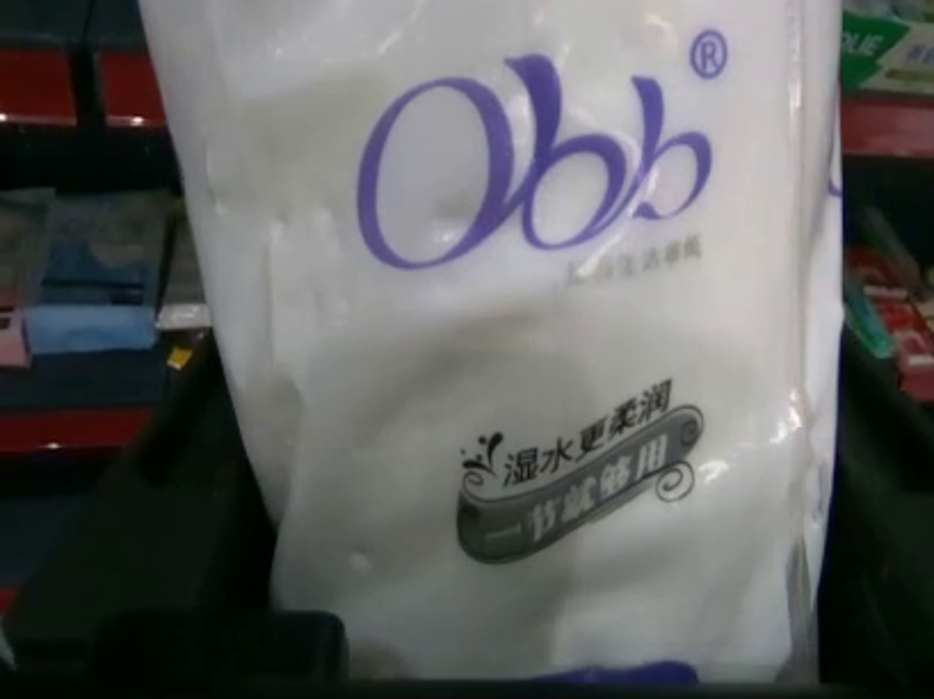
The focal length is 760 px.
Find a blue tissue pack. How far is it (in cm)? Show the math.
Location: (90, 314)
Opposite edges: (45, 267), (156, 279)
Size in pixels = √((156 - 45)² + (279 - 267)²) = 112 px
True size ≈ 10.4 cm
Distance = focal length × true size / size in pixels = 760 × 10.4 / 112 = 70.6 cm
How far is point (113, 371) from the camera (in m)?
0.728
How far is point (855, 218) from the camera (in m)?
1.086
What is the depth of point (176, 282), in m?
0.761
